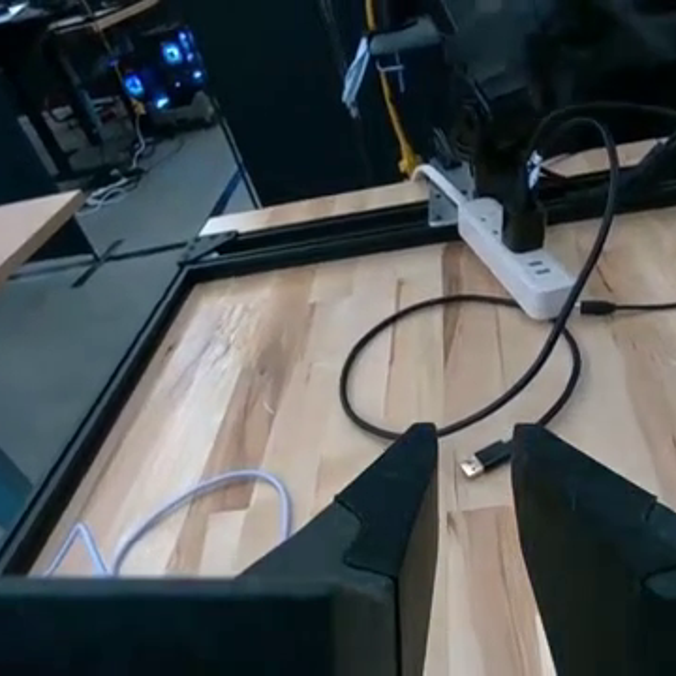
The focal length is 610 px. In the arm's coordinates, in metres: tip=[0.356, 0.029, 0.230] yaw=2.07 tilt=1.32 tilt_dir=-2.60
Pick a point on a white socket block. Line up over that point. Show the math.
White socket block: at (534, 278)
Going straight down, the gripper lands: below the picture
Gap right in the picture ≈ 0.055 m
Gap up in the picture ≈ 0.377 m
Picture right, in the arm's axes = (cos(yaw), sin(yaw)) = (cos(2.07), sin(2.07)) = (-0.479, 0.878)
Picture up, in the arm's axes = (-sin(yaw), cos(yaw)) = (-0.878, -0.479)
Move = gap right × picture right + gap up × picture up = 0.055 × (-0.479, 0.878) + 0.377 × (-0.878, -0.479) = (-0.357, -0.132) m
Target = tip + move = (0.356, 0.029) + (-0.357, -0.132) = (-0.001, -0.103) m
Distance to move = √((-0.357)² + (-0.132)²) = 0.381 m
Lined up before moving (within 0.02 m)? 0.381 ≥ 0.02, so no
